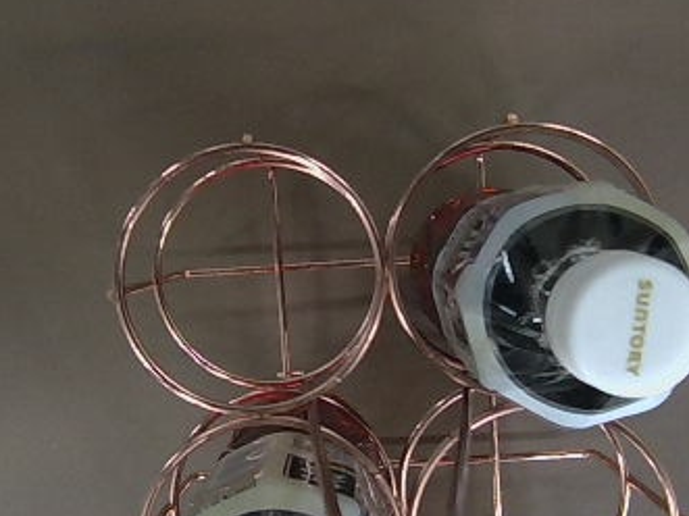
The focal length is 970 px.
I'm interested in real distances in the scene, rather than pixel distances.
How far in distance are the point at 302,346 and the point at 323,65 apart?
126 mm

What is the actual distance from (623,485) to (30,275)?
284 mm

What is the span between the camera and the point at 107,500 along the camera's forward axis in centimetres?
44.4

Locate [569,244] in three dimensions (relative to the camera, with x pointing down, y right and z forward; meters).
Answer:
(-0.003, 0.057, 0.246)

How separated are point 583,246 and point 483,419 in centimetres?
17.8

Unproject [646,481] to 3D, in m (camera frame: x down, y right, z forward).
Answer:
(0.099, 0.134, 0.428)

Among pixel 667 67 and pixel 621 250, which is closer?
pixel 621 250

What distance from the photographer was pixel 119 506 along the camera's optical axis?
44.3 centimetres

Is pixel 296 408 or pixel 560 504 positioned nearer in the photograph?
pixel 296 408

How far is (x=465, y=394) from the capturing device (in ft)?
1.224

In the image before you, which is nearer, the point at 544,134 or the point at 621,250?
the point at 621,250

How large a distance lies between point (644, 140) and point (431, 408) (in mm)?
149

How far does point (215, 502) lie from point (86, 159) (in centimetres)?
21.9

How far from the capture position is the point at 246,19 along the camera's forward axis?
17.19 inches

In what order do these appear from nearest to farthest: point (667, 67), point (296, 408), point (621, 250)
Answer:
point (621, 250) → point (296, 408) → point (667, 67)

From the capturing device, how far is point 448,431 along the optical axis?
16.95 inches

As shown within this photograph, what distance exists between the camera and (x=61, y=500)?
1.459ft

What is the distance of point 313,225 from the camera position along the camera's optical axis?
17.15 inches

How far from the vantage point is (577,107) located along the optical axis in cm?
42.8

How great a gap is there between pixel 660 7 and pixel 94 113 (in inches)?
9.97

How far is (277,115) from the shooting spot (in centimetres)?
43.6

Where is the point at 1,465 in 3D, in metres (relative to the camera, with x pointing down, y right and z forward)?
(0.097, -0.161, 0.447)

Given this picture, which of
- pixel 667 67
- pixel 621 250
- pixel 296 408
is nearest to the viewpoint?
pixel 621 250
